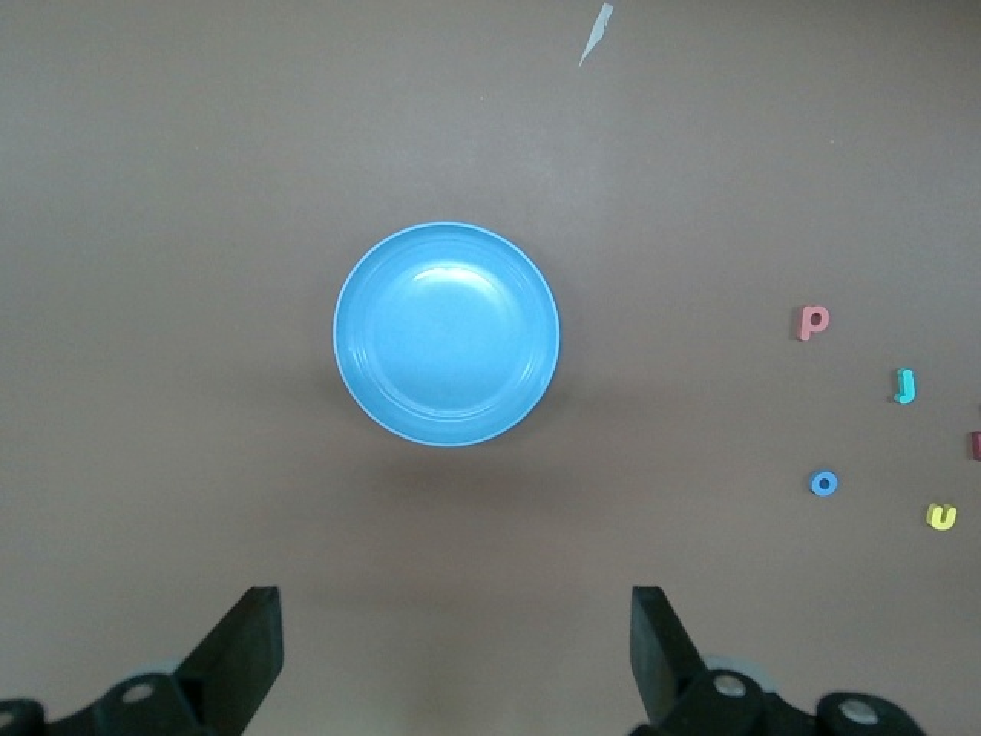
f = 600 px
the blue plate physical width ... 20 centimetres.
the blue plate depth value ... 53 centimetres.
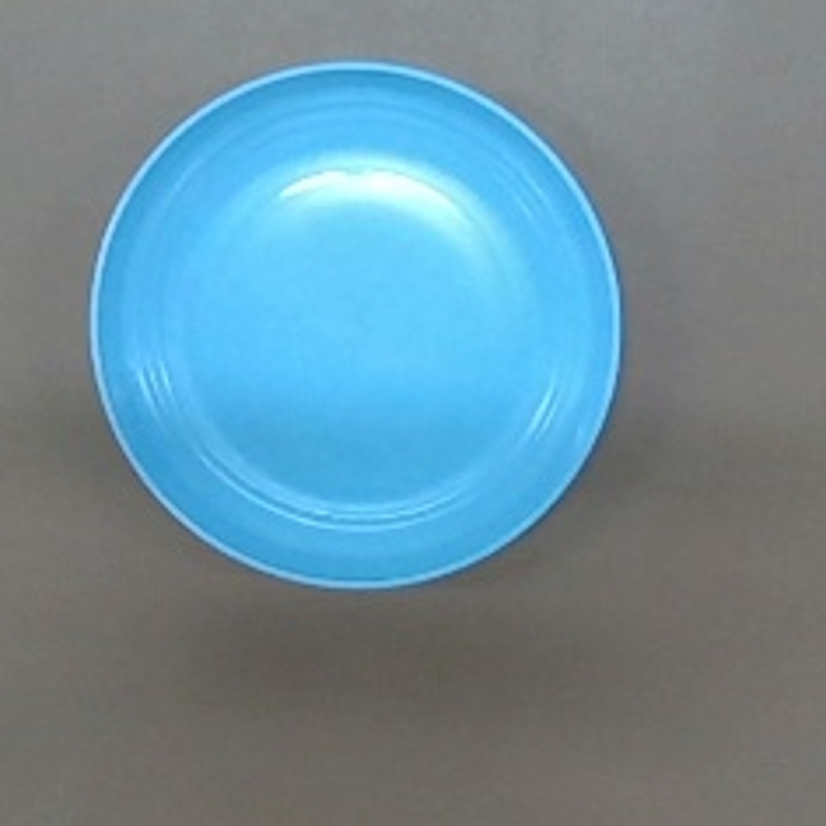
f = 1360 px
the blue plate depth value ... 52 centimetres.
